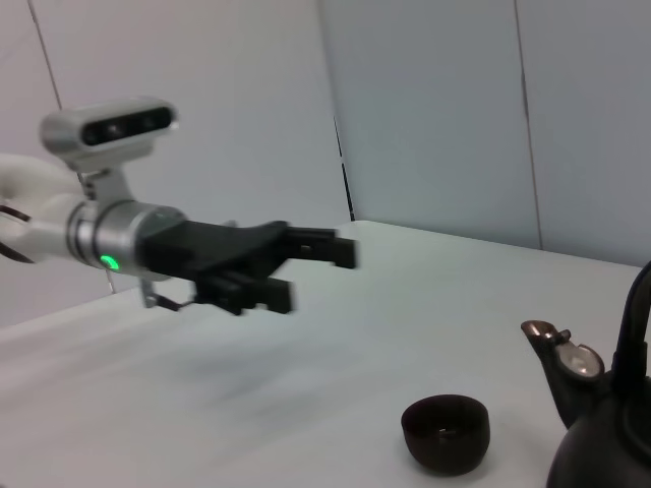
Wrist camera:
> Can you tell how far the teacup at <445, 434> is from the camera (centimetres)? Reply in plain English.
The depth of the teacup at <445, 434> is 36.8 cm.
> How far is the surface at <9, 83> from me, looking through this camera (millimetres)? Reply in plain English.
From the lens, the surface at <9, 83> is about 757 mm away.
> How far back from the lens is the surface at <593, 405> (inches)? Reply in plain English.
The range from the camera to the surface at <593, 405> is 10.5 in.
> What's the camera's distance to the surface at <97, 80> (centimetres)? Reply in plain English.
From the viewpoint of this photo, the surface at <97, 80> is 80.5 cm away.
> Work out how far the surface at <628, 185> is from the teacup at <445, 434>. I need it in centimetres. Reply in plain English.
The Euclidean distance from the surface at <628, 185> to the teacup at <445, 434> measures 36.5 cm.
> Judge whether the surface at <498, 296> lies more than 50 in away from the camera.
no
